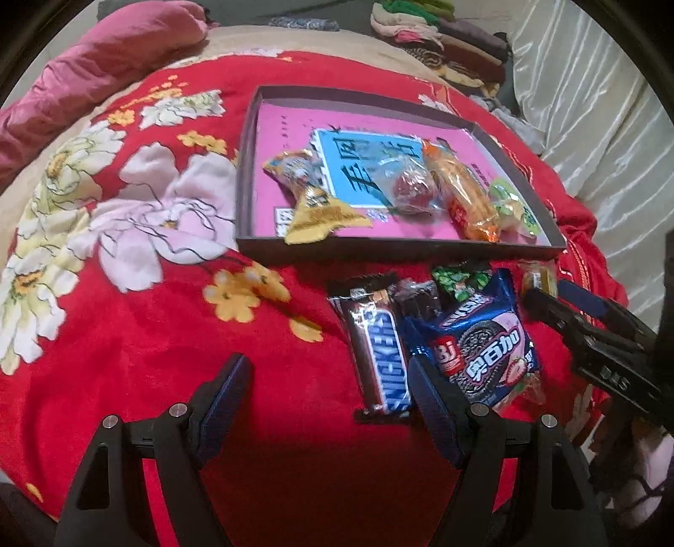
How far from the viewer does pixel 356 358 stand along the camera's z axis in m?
0.123

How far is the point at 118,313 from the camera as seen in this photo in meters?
0.108

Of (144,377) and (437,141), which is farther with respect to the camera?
(437,141)

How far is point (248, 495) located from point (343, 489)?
0.146 feet

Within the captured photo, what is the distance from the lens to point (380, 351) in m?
0.120

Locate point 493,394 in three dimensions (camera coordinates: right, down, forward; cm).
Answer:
(8.1, 5.3, 10.4)

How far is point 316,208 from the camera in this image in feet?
0.388

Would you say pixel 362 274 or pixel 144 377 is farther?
pixel 362 274

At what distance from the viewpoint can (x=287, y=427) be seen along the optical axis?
107 mm

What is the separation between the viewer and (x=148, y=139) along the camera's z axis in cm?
15.6

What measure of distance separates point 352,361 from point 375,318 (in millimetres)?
28

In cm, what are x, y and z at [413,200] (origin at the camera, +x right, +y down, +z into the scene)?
(5.8, -6.3, 17.2)

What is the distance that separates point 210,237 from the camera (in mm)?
151

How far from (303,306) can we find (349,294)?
2.5cm

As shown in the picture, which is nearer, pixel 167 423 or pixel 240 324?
pixel 167 423

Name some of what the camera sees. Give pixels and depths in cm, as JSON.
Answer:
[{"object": "blue cookie pack", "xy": [485, 349], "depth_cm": 10.7}, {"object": "yellow packet", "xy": [311, 202], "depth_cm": 11.9}, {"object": "shallow dark tray", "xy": [396, 245], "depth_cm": 13.8}, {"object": "red candy", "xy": [411, 192], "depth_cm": 16.9}]

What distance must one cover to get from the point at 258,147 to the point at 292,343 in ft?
0.548

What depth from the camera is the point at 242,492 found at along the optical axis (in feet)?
0.283
